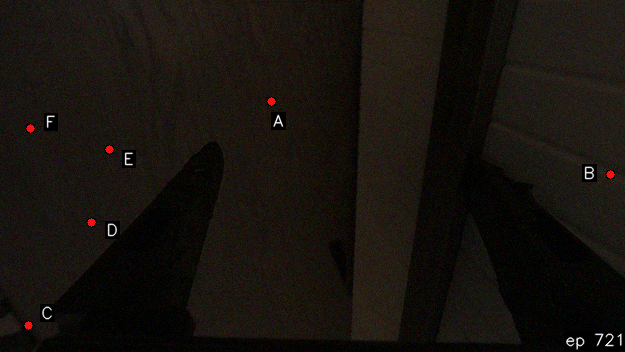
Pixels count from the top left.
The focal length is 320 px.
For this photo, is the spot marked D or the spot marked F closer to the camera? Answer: The spot marked F, by the look of it.
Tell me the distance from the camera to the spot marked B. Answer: About 84 millimeters from the camera.
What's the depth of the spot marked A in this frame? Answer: That's 373 millimeters.
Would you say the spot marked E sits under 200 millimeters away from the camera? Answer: Nope
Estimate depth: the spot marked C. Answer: It's roughly 428 millimeters from the lens.
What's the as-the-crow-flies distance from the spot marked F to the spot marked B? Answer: It comes to 450 millimeters.
